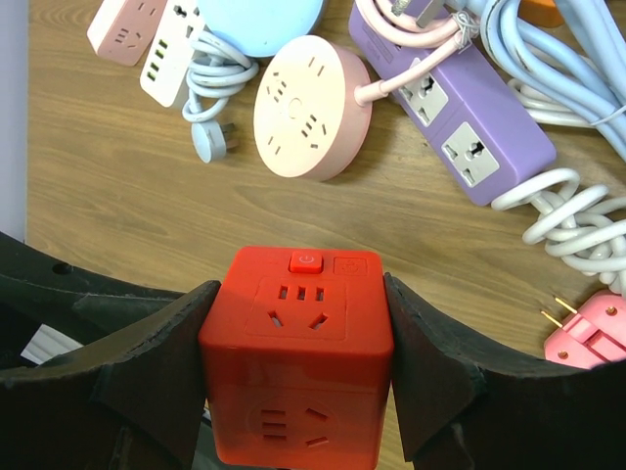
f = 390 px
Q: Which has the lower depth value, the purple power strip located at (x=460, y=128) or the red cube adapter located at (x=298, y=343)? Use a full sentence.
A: Comparing the purple power strip located at (x=460, y=128) and the red cube adapter located at (x=298, y=343), the smaller distance from the camera belongs to the red cube adapter.
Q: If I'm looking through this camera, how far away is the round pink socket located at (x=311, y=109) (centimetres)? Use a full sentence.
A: The distance between the lens and the round pink socket located at (x=311, y=109) is 26.6 cm.
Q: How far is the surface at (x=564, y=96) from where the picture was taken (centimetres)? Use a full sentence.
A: The surface at (x=564, y=96) appears at a camera distance of 18.9 cm.
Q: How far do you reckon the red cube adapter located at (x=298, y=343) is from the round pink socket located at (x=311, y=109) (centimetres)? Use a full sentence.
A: Between the red cube adapter located at (x=298, y=343) and the round pink socket located at (x=311, y=109), the distance is 19.4 cm.
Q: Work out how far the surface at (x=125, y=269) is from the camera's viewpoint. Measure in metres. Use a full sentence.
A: The surface at (x=125, y=269) lies at roughly 0.458 m from the camera.
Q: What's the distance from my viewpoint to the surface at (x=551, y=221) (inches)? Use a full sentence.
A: The distance from the camera to the surface at (x=551, y=221) is 8.3 in.
